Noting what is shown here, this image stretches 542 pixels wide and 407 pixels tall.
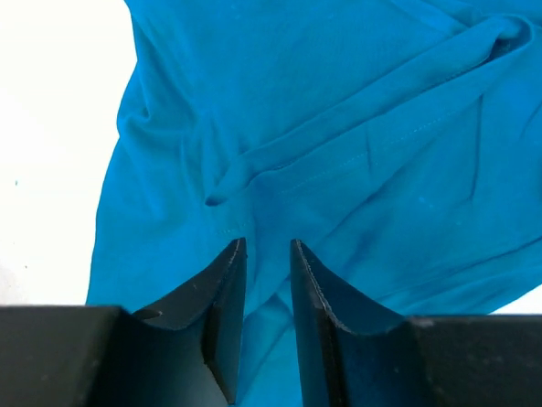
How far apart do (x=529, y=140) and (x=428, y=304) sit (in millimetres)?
94

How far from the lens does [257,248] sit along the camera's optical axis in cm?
20.0

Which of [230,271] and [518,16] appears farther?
[518,16]

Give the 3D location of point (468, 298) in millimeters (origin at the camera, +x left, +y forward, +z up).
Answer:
(-103, 187, -50)

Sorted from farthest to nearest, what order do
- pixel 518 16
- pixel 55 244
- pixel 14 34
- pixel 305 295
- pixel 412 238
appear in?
1. pixel 55 244
2. pixel 14 34
3. pixel 412 238
4. pixel 518 16
5. pixel 305 295

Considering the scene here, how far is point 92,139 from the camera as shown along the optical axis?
21.6cm

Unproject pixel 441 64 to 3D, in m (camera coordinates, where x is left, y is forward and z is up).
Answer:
(-0.078, 0.163, 0.063)

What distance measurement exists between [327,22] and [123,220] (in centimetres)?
16.0

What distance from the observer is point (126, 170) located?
209mm

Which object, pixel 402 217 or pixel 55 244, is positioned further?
pixel 55 244

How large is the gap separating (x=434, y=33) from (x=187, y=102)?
0.409 ft

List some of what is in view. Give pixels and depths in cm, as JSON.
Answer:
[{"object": "teal t-shirt", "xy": [336, 115], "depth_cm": 17.3}]

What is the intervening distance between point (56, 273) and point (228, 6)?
21.2 cm

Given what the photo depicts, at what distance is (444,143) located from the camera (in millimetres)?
171

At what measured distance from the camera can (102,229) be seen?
226mm

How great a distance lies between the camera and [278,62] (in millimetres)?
170

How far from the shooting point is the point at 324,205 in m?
0.19

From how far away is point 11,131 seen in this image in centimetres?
22.7
